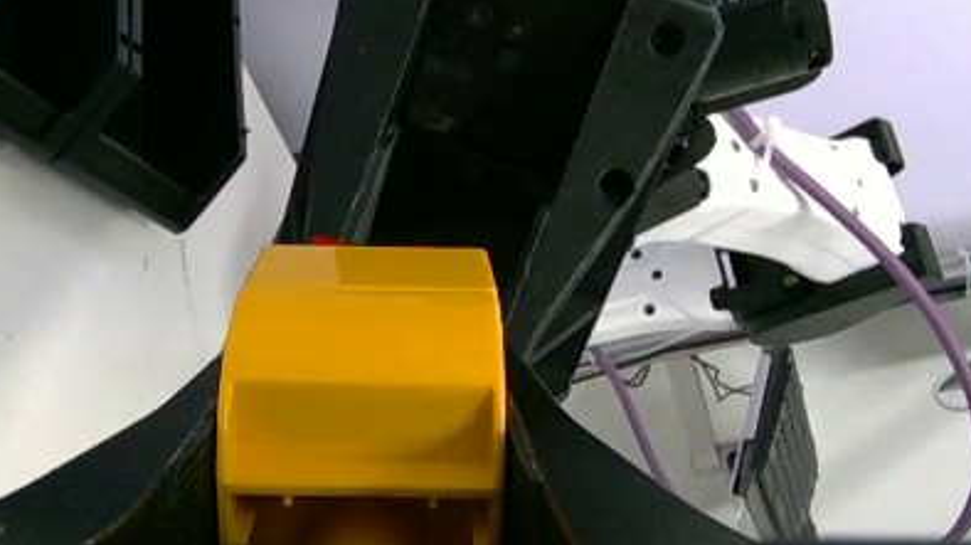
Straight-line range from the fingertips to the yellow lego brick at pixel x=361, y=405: 47 mm.
